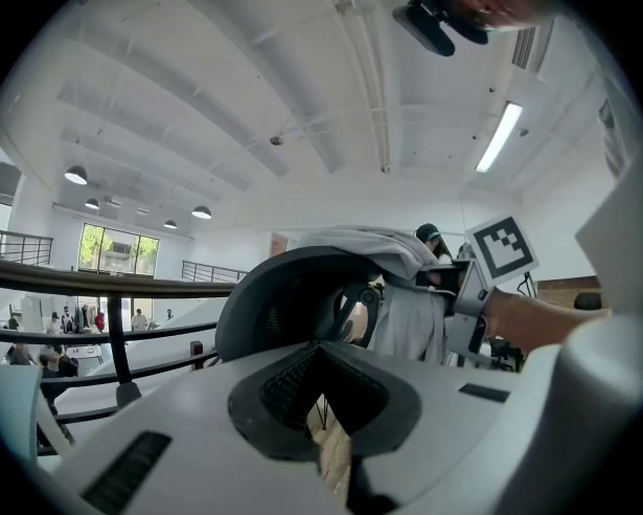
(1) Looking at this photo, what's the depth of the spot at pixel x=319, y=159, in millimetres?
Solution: About 3110mm
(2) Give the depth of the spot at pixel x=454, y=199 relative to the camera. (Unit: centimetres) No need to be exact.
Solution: About 244cm
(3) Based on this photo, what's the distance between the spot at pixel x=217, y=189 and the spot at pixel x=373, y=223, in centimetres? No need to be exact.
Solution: About 459cm
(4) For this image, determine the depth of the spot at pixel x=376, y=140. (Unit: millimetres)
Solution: About 2202mm
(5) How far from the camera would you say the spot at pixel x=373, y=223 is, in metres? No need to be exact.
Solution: About 3.01m
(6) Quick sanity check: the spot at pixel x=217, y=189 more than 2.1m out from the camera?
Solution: Yes
